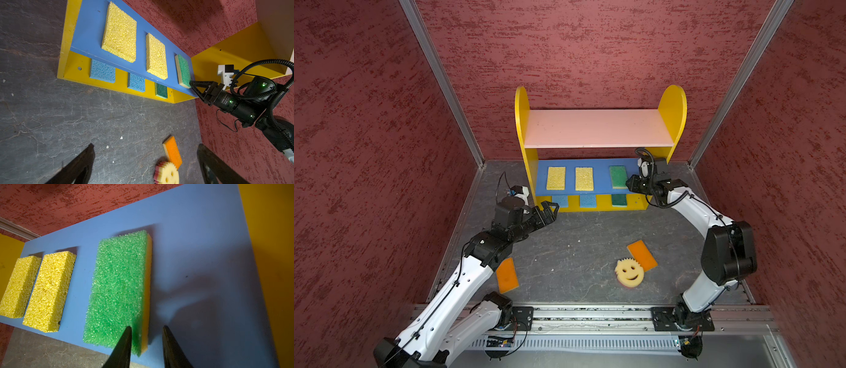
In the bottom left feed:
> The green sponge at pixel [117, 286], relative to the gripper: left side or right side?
left
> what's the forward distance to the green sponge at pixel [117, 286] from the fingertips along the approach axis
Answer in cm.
3.7
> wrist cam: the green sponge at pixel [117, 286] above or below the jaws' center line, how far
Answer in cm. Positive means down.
-2.3
